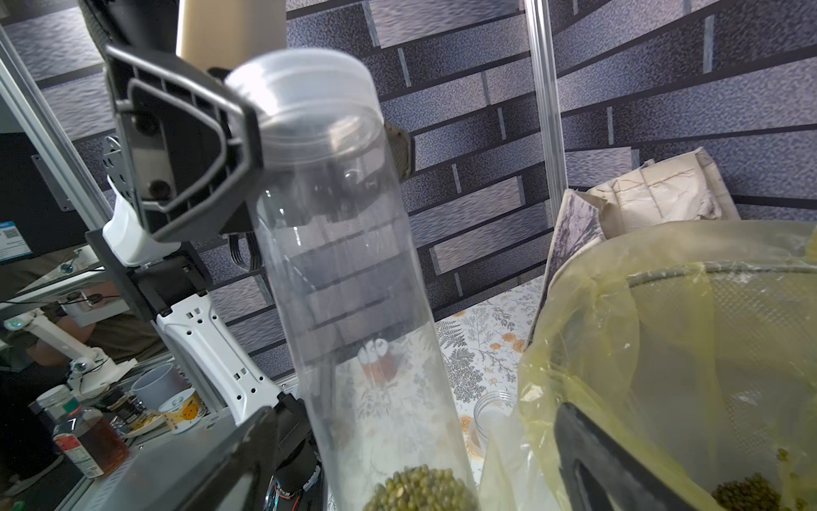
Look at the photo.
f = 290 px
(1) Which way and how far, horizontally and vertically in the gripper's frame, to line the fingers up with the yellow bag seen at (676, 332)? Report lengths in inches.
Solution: Move 9 inches right and 3 inches down.
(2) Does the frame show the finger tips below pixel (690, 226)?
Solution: Yes.
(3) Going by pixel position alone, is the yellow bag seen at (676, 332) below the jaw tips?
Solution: No.
